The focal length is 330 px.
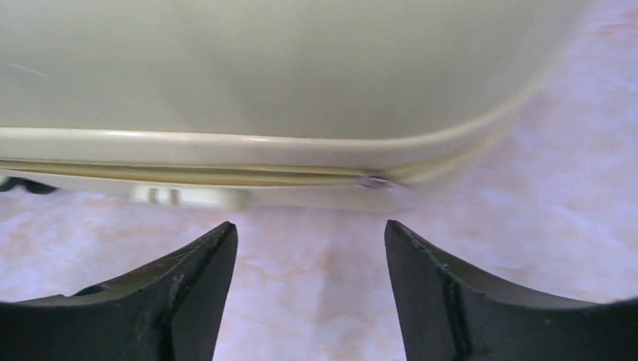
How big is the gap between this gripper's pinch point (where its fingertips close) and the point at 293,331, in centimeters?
13.5

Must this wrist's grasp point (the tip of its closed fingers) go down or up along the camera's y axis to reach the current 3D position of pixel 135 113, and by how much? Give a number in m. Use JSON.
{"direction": "up", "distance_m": 0.046}

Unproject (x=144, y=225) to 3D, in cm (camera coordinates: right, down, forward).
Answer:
(-16.6, 4.0, 30.6)

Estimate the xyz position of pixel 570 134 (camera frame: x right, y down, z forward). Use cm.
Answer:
(19.8, -3.8, 25.4)

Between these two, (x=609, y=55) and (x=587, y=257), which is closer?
(x=587, y=257)

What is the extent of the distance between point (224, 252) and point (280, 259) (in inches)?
5.70

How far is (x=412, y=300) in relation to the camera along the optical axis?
4.30 inches

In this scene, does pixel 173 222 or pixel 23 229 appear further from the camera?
pixel 23 229

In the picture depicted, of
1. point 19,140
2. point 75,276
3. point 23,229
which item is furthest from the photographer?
point 23,229

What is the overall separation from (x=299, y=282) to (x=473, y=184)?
15.8 centimetres

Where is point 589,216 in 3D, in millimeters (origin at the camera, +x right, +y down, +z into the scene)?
(194, 25, 231)

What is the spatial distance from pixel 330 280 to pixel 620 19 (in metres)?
0.333

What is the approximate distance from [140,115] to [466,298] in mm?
119

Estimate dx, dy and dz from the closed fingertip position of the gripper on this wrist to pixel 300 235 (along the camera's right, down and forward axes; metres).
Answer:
(-0.012, 0.023, 0.122)

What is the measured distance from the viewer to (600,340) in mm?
42

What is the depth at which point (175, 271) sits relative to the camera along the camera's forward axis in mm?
87

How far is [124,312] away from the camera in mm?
62

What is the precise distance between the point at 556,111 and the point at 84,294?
0.322m

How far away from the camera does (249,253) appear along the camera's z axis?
0.275 meters

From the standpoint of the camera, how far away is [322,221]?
0.891 feet

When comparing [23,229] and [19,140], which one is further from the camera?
[23,229]

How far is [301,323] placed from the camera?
24.7 cm

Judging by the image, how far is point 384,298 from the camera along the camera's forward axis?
24.1 cm

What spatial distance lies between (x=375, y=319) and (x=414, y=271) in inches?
5.86

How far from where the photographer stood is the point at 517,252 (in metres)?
0.233

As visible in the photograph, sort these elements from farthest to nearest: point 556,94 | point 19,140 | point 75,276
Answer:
1. point 75,276
2. point 556,94
3. point 19,140

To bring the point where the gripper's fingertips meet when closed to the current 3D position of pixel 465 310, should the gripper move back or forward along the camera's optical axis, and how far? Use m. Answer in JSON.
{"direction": "back", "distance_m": 0.077}
